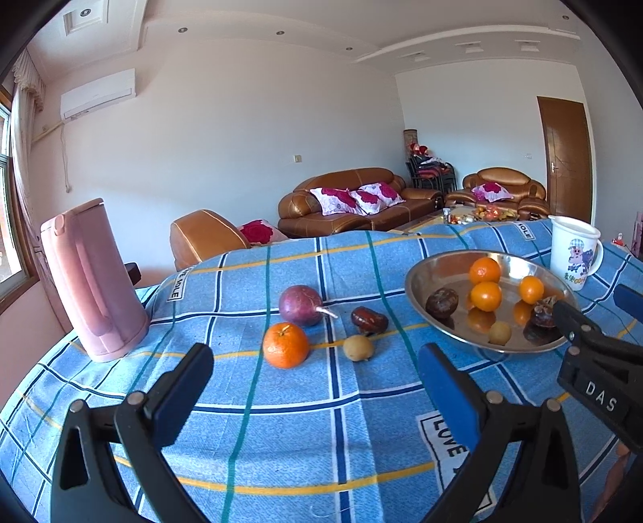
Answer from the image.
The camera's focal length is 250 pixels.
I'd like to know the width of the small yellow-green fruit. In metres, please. 0.030 m
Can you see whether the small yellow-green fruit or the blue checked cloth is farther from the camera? The small yellow-green fruit
